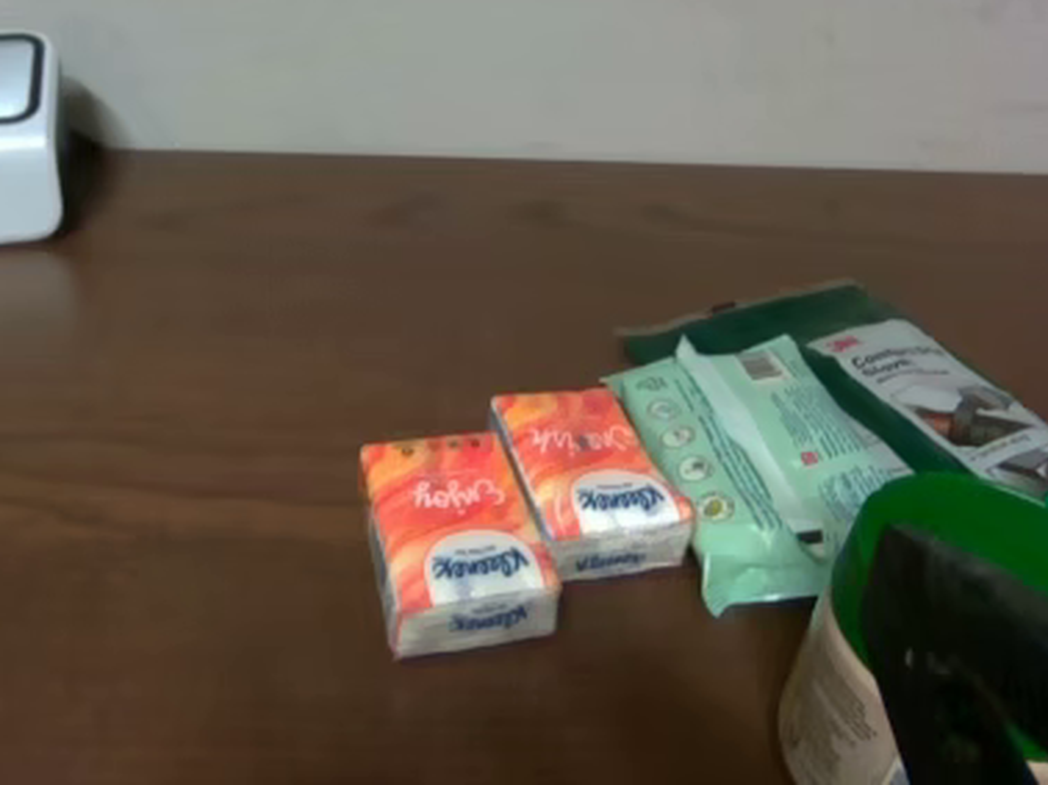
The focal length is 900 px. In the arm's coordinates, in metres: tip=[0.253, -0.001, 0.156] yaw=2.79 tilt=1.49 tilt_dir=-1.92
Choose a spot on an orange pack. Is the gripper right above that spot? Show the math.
Orange pack: at (467, 572)
Where the gripper would land: below the picture
Gap right in the picture: about 0.022 m
Gap up in the picture: about 0.133 m
Picture right, in the arm's axes = (cos(yaw), sin(yaw)) = (cos(2.79), sin(2.79)) = (-0.939, 0.344)
Picture up, in the arm's axes = (-sin(yaw), cos(yaw)) = (-0.344, -0.939)
Move = gap right * picture right + gap up * picture up = 0.022 * (-0.939, 0.344) + 0.133 * (-0.344, -0.939) = (-0.066, -0.117) m
New position = tip + move = (0.253, -0.001) + (-0.066, -0.117) = (0.187, -0.118) m
Length of the move = sqrt((-0.066)^2 + (-0.117)^2) = 0.134 m
Lined up (within 0.02 m)? 0.134 >= 0.02, so no
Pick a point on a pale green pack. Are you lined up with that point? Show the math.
Pale green pack: at (774, 464)
Where the gripper would land: below the picture
Gap right in the picture: about 0.136 m
Gap up in the picture: about 0.186 m
Picture right, in the arm's axes = (cos(yaw), sin(yaw)) = (cos(2.79), sin(2.79)) = (-0.939, 0.344)
Picture up, in the arm's axes = (-sin(yaw), cos(yaw)) = (-0.344, -0.939)
Move = gap right * picture right + gap up * picture up = 0.136 * (-0.939, 0.344) + 0.186 * (-0.344, -0.939) = (-0.192, -0.128) m
New position = tip + move = (0.253, -0.001) + (-0.192, -0.128) = (0.061, -0.129) m
Length of the move = sqrt((-0.192)^2 + (-0.128)^2) = 0.231 m
Lined up (within 0.02 m)? 0.231 >= 0.02, so no
